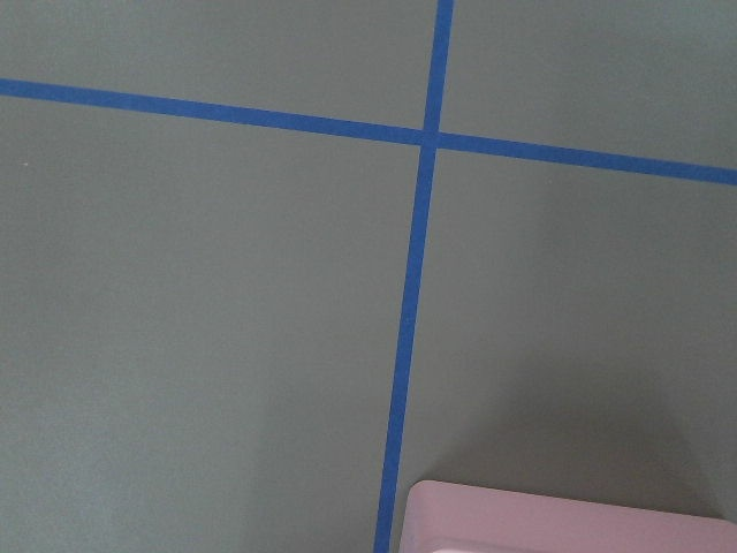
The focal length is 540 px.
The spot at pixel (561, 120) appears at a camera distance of 0.34 metres.
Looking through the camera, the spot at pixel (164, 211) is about 0.33 metres away.
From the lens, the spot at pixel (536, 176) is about 0.34 metres away.
